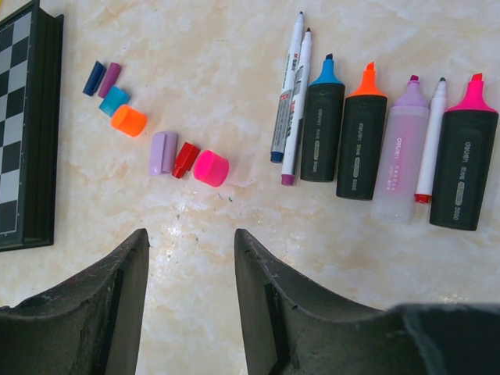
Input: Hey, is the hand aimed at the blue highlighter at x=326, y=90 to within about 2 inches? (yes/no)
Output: no
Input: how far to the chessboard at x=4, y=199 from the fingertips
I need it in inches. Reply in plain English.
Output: Straight-line range from the fingertips to the chessboard at x=4, y=199: 12.9 inches.
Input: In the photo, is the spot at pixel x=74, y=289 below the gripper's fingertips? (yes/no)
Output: Yes.
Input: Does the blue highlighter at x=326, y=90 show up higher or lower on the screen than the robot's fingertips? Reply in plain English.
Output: In the image, the blue highlighter at x=326, y=90 appears higher than the robot's fingertips.
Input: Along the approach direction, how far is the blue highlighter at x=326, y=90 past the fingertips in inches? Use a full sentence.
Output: Ignoring sideways offset, the blue highlighter at x=326, y=90 is ahead of the fingertips along the tool axis by 5.5 inches.
